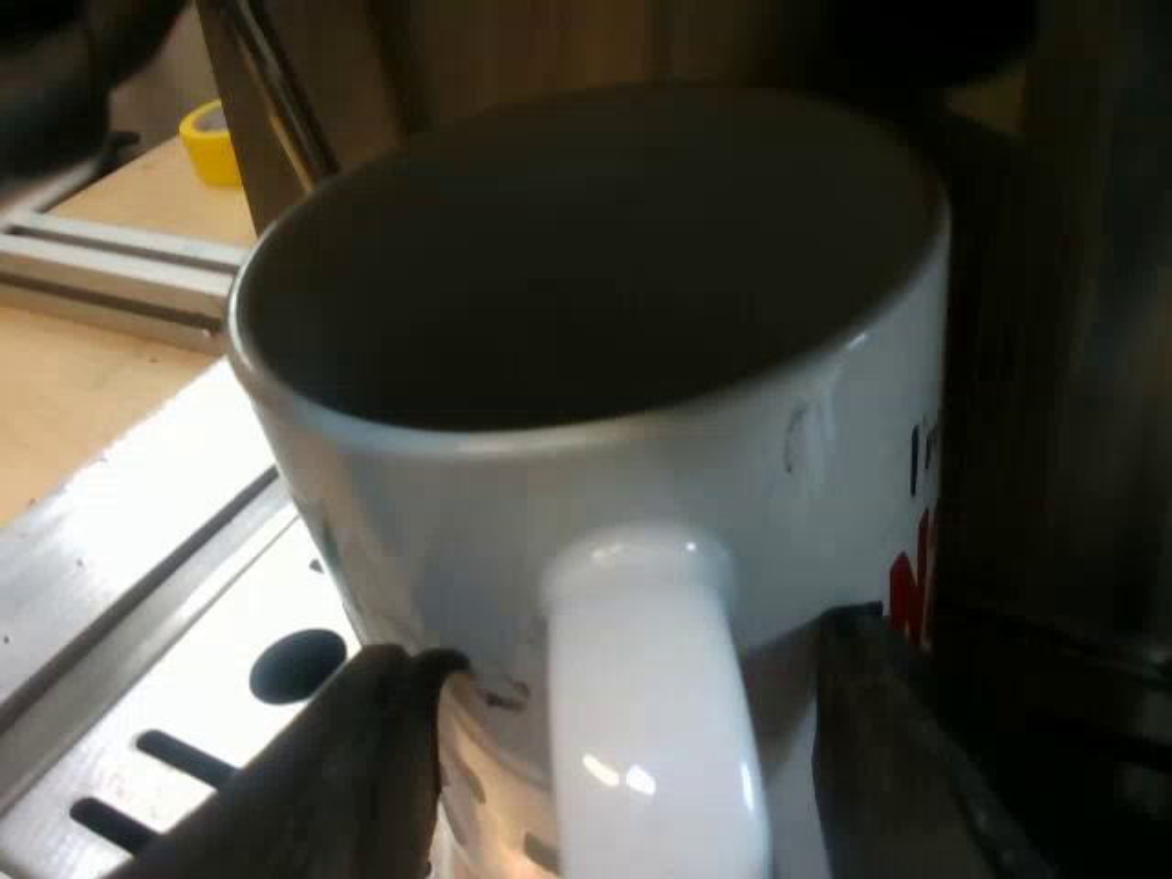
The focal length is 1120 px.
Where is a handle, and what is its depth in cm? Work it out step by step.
Position in the image: (641, 623)
Edge pixels: (551, 717), (746, 699)
Span in the image = √((746 − 551)² + (717 − 699)²) = 196 px
Actual span ≈ 1.5 cm
Depth = focal length × actual span / span in the image = 1120 × 1.5 / 196 = 8.6 cm
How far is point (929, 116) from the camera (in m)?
0.147
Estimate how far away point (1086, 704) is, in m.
0.183
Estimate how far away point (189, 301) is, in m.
0.437
